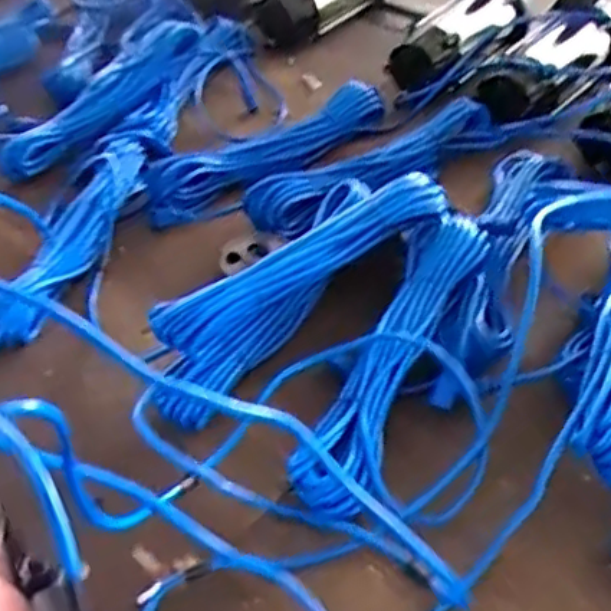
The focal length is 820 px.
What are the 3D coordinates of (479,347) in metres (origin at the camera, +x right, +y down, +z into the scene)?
(0.166, 0.040, 0.797)

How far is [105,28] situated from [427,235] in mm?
722

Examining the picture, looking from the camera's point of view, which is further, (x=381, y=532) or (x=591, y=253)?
(x=591, y=253)

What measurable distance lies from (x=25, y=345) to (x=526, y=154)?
655mm

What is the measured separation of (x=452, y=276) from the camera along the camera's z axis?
0.855m

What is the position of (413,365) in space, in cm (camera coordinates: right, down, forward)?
(10.6, 6.0, 82.0)

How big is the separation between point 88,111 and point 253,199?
297mm

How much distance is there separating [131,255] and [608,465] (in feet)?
1.930

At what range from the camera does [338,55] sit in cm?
136.0

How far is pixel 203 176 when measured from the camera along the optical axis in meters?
1.041

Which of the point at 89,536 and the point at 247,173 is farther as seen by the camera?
the point at 247,173

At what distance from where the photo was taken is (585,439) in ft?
2.217

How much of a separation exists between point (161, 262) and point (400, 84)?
1.585 feet

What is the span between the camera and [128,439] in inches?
31.07

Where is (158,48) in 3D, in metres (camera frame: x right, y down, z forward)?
(-0.214, -0.375, 1.190)

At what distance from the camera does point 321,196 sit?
3.267 ft

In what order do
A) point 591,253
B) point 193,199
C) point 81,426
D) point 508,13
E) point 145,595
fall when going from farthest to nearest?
point 508,13, point 591,253, point 193,199, point 81,426, point 145,595

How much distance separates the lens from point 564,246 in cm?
113.8

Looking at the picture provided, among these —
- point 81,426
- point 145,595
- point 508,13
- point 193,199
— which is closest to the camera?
point 145,595

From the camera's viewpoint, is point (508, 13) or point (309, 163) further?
point (508, 13)

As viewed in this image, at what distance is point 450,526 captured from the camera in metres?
0.751

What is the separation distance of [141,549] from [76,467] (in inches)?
5.69

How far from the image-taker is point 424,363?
824 mm
